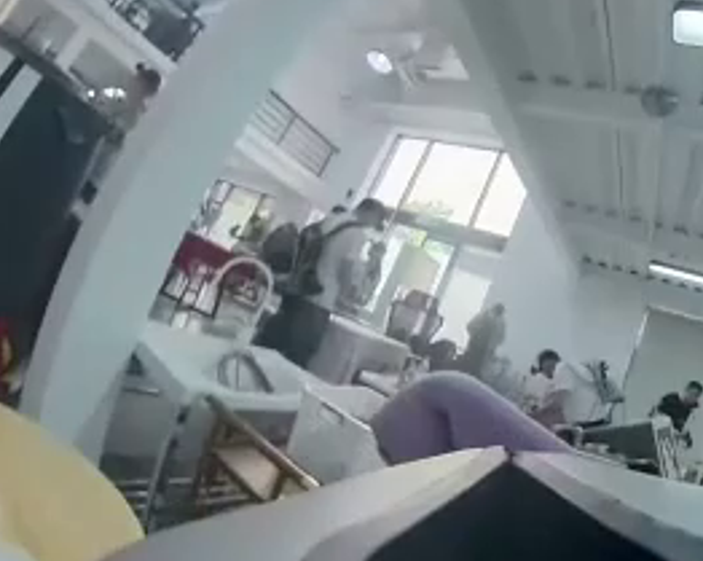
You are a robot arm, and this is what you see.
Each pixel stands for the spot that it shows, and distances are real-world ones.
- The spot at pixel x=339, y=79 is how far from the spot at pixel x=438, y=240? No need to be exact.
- ~3.1 meters
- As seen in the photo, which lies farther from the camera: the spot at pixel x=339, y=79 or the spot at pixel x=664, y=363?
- the spot at pixel x=339, y=79
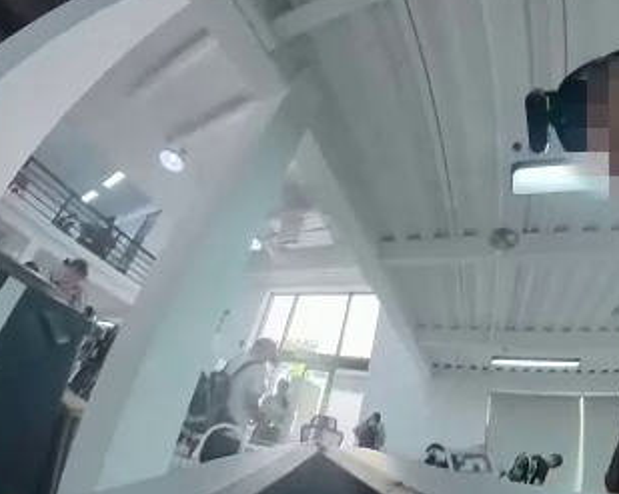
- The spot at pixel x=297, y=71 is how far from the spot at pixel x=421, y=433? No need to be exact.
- ~5.1 meters
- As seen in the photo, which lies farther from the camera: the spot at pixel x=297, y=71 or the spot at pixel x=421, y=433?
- the spot at pixel x=421, y=433
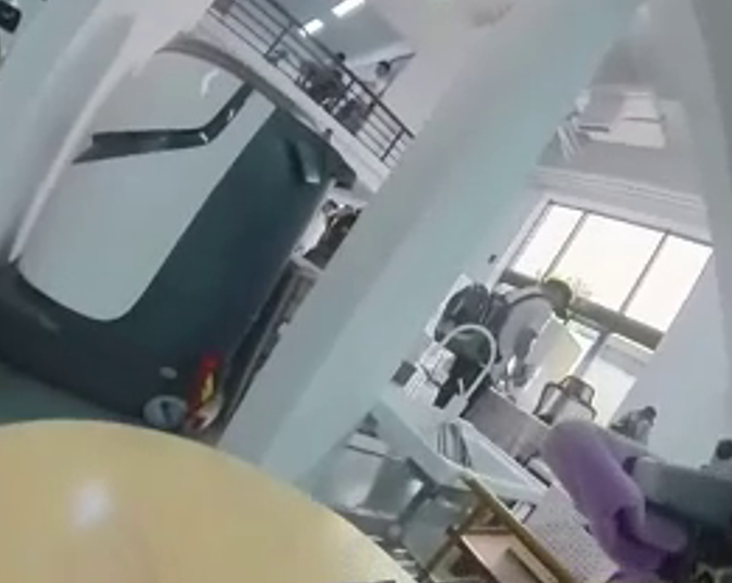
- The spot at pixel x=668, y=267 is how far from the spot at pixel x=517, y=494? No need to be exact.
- ~5.9 meters
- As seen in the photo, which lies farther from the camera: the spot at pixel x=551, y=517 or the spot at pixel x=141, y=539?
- the spot at pixel x=551, y=517
